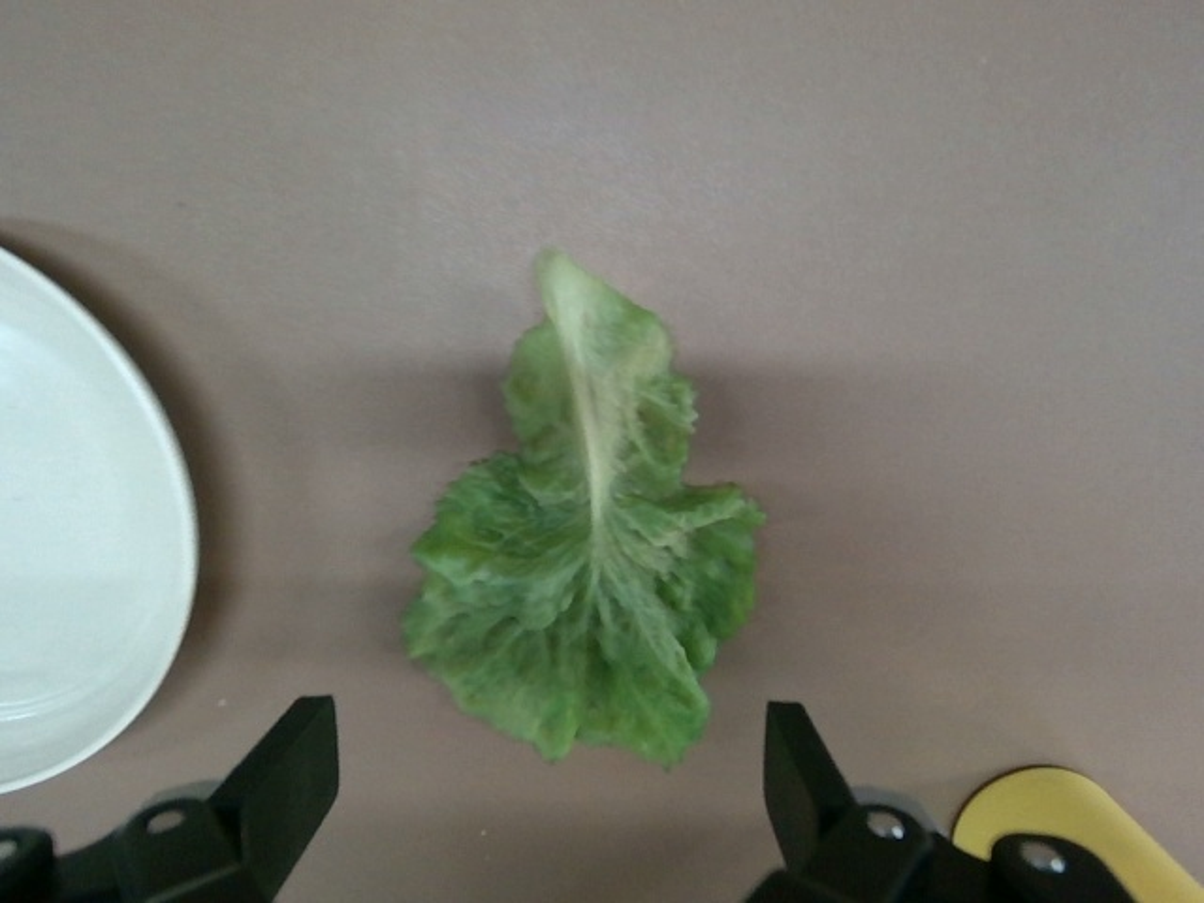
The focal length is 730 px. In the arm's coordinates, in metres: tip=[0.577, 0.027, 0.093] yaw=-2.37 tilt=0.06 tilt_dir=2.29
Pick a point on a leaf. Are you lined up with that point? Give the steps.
Leaf: pixel (586, 548)
Where the gripper would land: (572, 592)
Offset right in the picture ~ 0.005 m
Offset up in the picture ~ 0.015 m
Picture right, in the arm's axes = (cos(yaw), sin(yaw)) = (cos(-2.37), sin(-2.37)) = (-0.717, -0.697)
Picture up, in the arm's axes = (-sin(yaw), cos(yaw)) = (0.697, -0.717)
Move = offset right * picture right + offset up * picture up = 0.005 * (-0.717, -0.697) + 0.015 * (0.697, -0.717) = (0.007, -0.014) m
New position = tip + move = (0.577, 0.027) + (0.007, -0.014) = (0.584, 0.013) m
Length of the move = sqrt(0.007**2 + (-0.014)**2) = 0.016 m
Lined up (within 0.02 m)? 0.016 < 0.02, so yes
